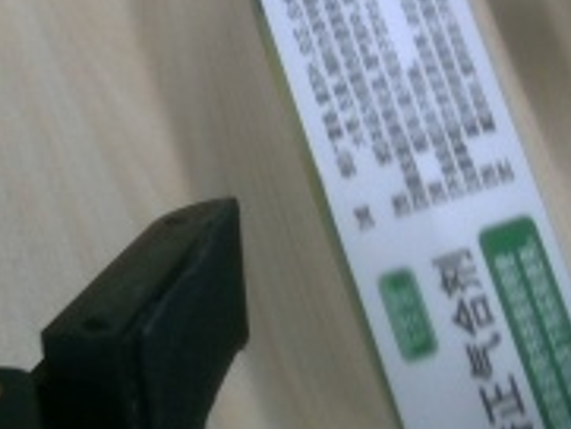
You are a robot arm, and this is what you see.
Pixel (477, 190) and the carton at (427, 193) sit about 0.6 centimetres from each other.
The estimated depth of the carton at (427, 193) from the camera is 8.4 centimetres.
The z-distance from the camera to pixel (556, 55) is 18.3 centimetres.
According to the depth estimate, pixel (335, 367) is 17.8 centimetres from the camera.
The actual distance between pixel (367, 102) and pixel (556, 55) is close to 12.2 centimetres.
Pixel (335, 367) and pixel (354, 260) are 10.0 centimetres apart.
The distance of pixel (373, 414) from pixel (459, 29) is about 11.7 centimetres.
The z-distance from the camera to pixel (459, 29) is 8.6 centimetres.
